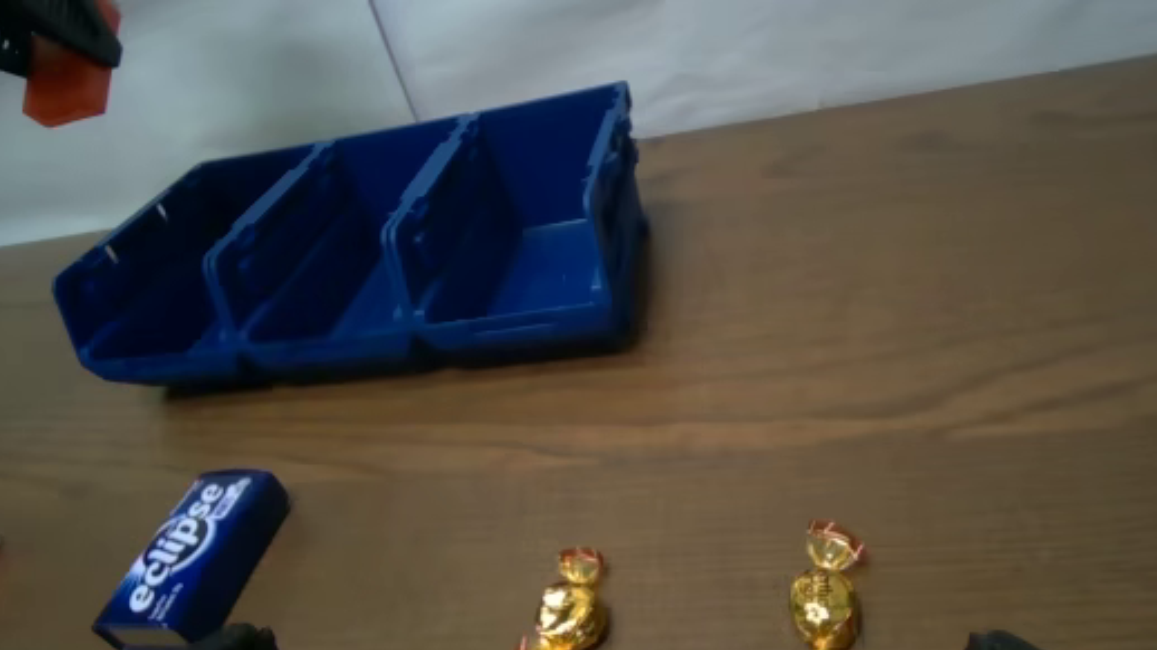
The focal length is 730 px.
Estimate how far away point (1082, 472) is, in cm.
25.6
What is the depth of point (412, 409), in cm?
36.8
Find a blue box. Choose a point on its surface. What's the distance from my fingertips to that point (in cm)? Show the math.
Where the fingertips would meet: at (628, 633), depth ≈ 9.9 cm
Blue box: at (175, 595), depth ≈ 27.3 cm
Ahead = object depth - fingertip depth = 27.3 - 9.9 = 17.4 cm
Right of the fingertips ≈ -17.0 cm
Down from the fingertips ≈ 4.0 cm
Total distance = √(ahead² + right² + down²) = √(17.4² + (-17.0)² + 4.0²) = 24.7 cm
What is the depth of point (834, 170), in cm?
46.3
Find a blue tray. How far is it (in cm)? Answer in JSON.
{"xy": [434, 237], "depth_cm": 37.0}
